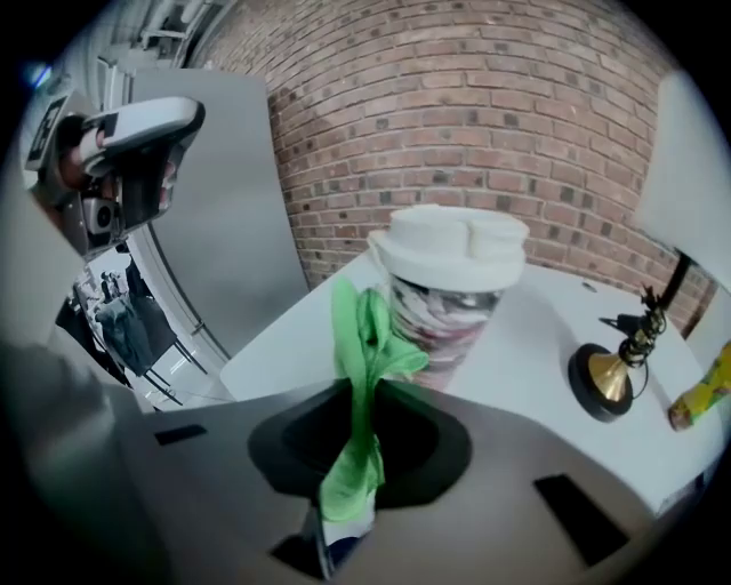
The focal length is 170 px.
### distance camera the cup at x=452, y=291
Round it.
Around 8 centimeters

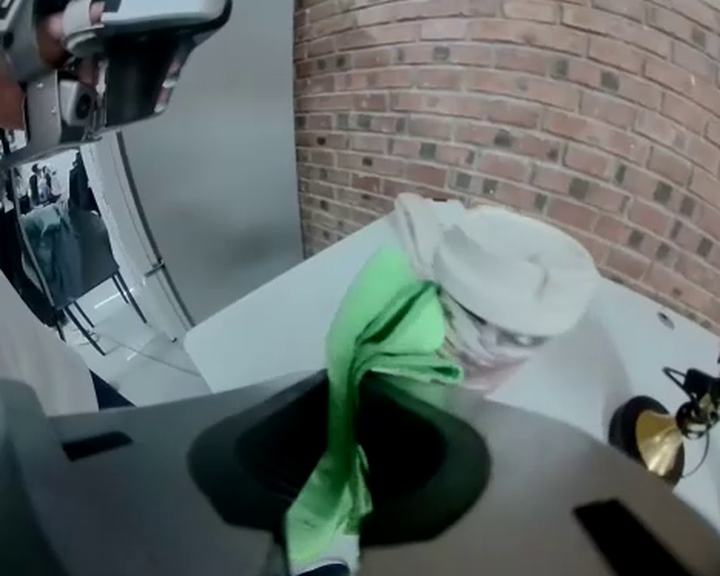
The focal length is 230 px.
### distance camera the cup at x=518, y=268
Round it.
Around 9 centimeters

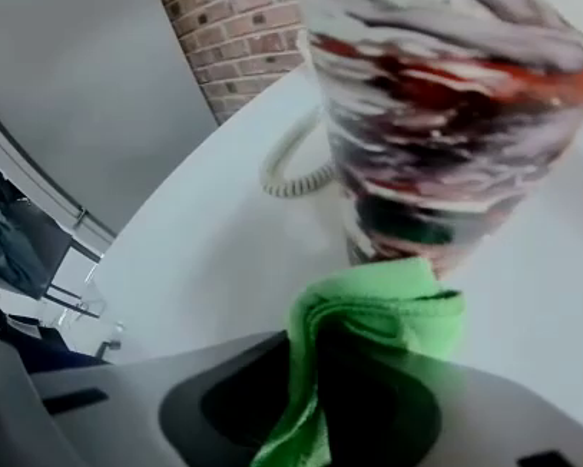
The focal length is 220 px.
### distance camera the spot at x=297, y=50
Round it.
Around 44 centimeters

